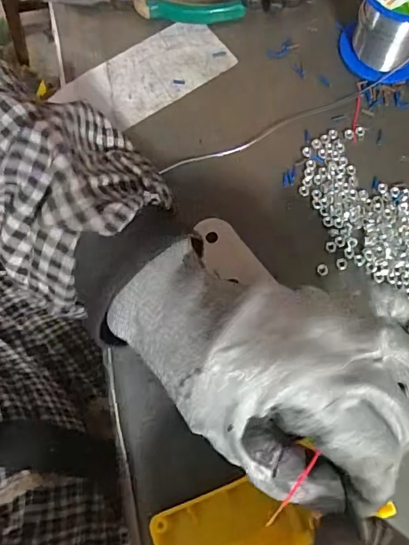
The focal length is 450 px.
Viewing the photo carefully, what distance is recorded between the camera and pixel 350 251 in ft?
0.967

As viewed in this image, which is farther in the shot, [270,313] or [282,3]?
[282,3]

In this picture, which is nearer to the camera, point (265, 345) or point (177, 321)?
point (265, 345)

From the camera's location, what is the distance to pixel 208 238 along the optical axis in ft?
0.966

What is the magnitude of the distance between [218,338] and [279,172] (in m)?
0.168

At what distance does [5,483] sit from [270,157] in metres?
0.272

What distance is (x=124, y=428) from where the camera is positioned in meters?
0.289

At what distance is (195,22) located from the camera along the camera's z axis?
34.6 cm

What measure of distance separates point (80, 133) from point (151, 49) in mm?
145

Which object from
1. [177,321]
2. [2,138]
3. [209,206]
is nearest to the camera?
[177,321]

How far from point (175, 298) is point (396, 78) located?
0.252 meters

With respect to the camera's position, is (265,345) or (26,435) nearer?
(265,345)

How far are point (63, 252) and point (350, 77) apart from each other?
0.819 ft

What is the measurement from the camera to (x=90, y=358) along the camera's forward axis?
442mm

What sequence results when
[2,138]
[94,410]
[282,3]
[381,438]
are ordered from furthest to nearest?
[94,410] → [282,3] → [2,138] → [381,438]

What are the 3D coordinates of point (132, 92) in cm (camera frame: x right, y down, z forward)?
(-5.4, -13.7, 33.6)

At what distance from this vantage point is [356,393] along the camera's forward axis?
16.9 centimetres

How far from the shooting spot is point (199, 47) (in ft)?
1.119

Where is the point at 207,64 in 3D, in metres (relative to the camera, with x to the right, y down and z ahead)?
(0.003, -0.161, 0.336)

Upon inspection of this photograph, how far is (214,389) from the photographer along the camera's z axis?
0.185 metres

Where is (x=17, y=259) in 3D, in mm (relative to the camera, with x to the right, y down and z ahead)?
(-93, -8, 234)

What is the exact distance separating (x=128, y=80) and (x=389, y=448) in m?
0.298

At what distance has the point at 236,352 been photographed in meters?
0.180
